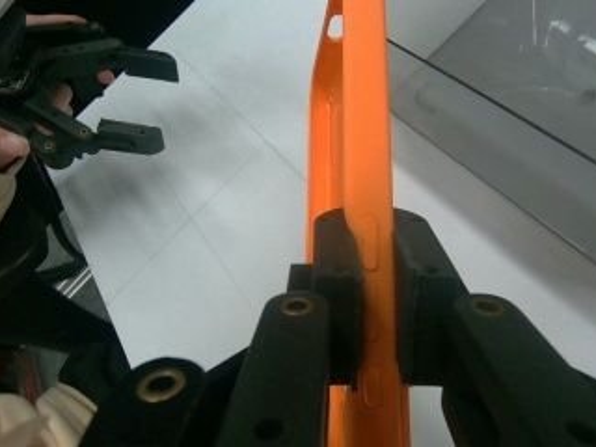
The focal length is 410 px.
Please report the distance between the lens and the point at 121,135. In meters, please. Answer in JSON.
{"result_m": 0.280}
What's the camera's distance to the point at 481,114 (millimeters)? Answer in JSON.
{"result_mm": 264}
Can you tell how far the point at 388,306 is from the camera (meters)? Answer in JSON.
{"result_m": 0.085}
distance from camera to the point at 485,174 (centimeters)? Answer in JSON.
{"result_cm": 24.8}
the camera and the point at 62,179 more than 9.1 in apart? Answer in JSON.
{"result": true}
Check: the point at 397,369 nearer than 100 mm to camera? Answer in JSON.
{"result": true}
